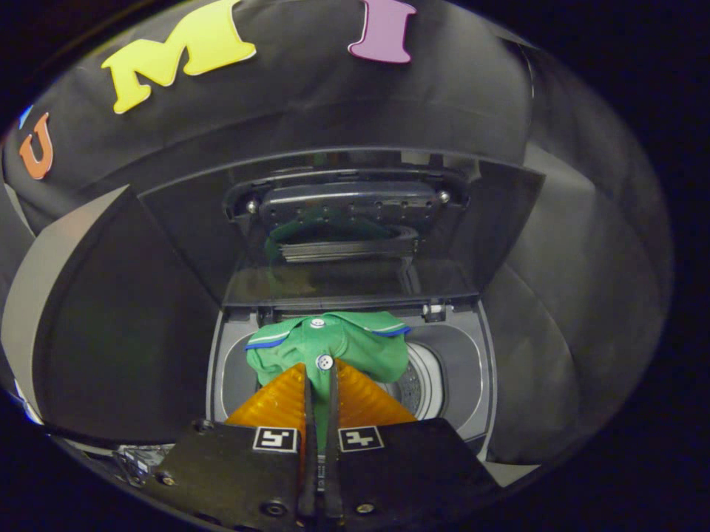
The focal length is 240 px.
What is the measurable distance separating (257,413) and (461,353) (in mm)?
272

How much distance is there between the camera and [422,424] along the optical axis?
2.64 inches

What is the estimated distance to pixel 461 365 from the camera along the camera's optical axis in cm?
26.6

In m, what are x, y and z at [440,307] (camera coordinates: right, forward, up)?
(0.108, 0.282, -0.059)

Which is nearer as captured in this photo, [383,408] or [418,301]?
[383,408]

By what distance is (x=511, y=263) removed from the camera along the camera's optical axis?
556 millimetres

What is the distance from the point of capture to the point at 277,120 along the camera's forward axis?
0.408 metres

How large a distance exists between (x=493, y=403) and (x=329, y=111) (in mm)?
664

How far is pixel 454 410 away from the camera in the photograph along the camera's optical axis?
0.240 metres

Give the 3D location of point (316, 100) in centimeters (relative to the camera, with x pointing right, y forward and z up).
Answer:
(-6.5, 38.8, 41.2)

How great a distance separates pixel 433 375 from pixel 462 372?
5.4cm

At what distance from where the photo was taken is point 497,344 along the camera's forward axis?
62.1 cm

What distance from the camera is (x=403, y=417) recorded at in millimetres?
79

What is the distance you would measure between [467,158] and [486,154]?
0.466 metres

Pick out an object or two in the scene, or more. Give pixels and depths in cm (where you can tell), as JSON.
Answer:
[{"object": "steel drum", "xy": [419, 384]}, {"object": "washing machine", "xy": [472, 369], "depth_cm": 24.6}, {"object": "green shirt", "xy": [338, 347], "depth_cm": 14.2}]

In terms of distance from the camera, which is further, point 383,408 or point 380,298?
point 380,298

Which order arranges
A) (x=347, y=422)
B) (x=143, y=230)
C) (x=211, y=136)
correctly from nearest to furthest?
1. (x=347, y=422)
2. (x=143, y=230)
3. (x=211, y=136)

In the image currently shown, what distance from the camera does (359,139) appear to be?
0.510 metres
